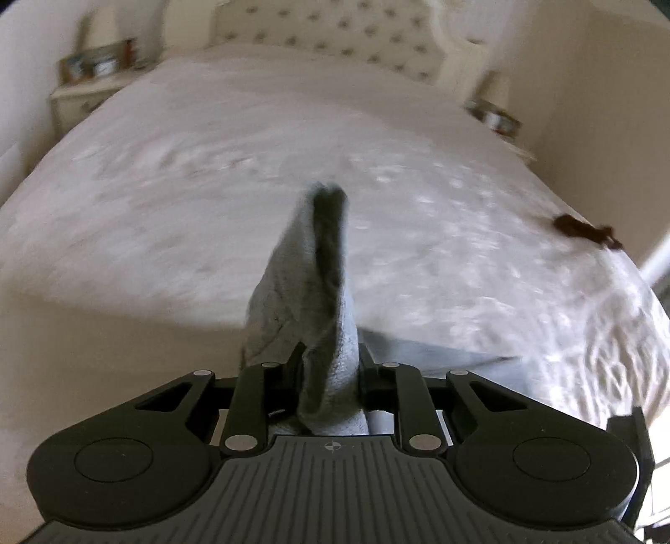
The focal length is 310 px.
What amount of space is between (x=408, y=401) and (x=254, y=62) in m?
1.58

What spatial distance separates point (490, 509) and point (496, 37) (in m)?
2.13

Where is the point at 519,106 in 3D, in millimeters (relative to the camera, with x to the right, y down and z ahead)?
(1155, -1110, 1477)

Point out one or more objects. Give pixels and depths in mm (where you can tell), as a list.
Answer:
- white embroidered bedspread (167, 201): 471 mm
- tufted headboard (335, 37): 1372 mm
- pants (318, 293)

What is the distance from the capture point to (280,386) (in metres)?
0.10

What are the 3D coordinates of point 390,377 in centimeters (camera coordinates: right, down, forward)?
(1.9, 3.1, 9.9)

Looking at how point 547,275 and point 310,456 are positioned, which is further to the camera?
point 547,275

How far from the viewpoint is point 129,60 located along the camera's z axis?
1236 millimetres

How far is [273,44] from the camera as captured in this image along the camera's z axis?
1446 mm

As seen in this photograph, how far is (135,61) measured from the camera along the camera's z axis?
125.2 cm

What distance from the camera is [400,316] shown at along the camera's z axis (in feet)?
1.42

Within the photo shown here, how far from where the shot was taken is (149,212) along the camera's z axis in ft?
1.46

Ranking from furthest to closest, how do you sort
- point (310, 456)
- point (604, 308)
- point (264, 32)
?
point (264, 32), point (604, 308), point (310, 456)

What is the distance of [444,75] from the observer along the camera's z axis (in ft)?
4.66

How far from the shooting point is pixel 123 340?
298mm

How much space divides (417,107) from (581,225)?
0.85 meters

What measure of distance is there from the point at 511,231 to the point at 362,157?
41.7cm

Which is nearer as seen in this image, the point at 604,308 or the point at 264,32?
the point at 604,308
